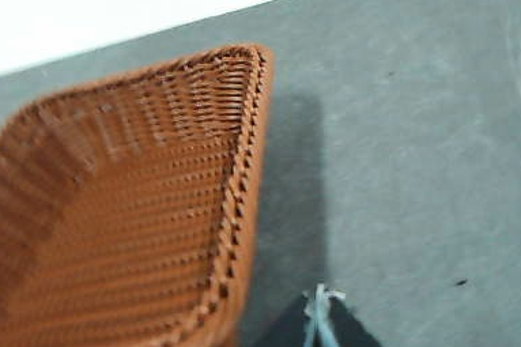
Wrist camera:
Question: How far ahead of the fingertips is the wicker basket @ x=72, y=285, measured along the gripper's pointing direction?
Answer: 195 mm

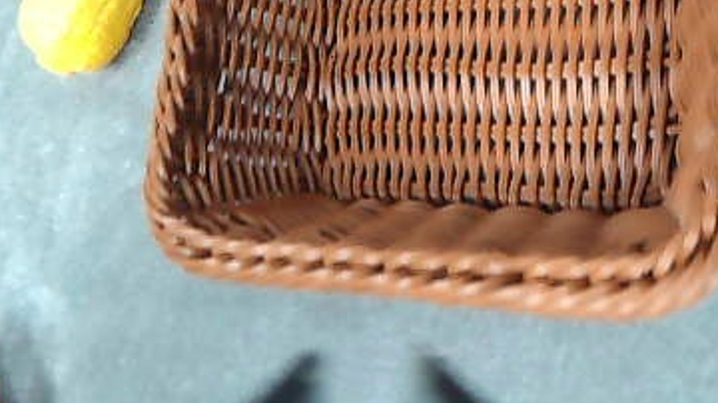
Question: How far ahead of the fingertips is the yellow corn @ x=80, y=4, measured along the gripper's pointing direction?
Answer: 263 mm

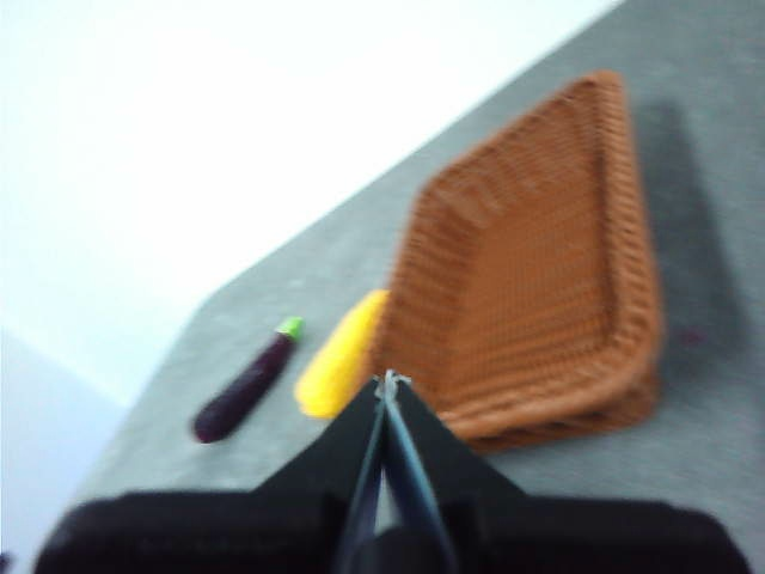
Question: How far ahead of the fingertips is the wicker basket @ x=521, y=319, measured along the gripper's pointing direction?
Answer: 217 mm

